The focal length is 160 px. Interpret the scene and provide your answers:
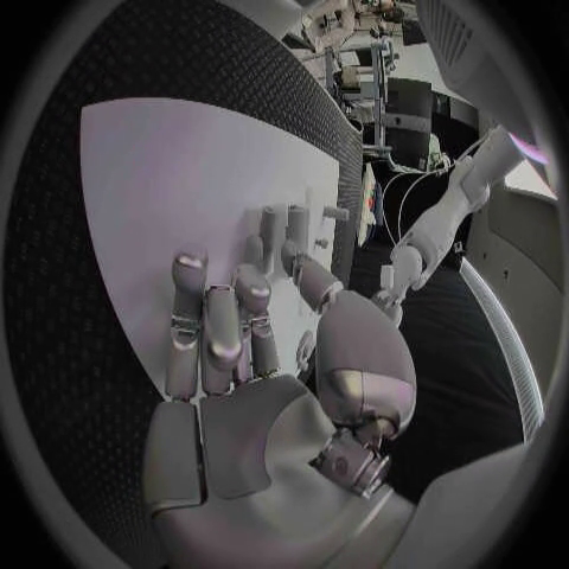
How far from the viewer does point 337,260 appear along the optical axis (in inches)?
16.97

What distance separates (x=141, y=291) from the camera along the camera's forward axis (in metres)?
0.07

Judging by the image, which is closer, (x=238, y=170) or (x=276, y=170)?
(x=238, y=170)

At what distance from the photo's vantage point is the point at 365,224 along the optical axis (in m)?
1.33

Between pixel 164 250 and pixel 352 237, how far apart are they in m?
0.61

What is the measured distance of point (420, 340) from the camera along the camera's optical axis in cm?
111.5

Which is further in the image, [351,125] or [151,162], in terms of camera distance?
[351,125]

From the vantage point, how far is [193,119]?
7.3 cm

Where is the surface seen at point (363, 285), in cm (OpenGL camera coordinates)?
(93.7, -1.4, -165.8)

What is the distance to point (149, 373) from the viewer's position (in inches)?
3.33

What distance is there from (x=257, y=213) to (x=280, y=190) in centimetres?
4.0

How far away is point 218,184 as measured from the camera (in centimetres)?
10.3

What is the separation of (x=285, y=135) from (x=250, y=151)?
56mm

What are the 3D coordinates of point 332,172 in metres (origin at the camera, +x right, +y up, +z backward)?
(0.100, 0.173, -0.270)

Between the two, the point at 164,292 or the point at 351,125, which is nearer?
the point at 164,292

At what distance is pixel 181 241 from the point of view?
91 mm

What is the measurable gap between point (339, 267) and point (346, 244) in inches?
3.13

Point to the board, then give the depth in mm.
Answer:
(165,166), 69 mm
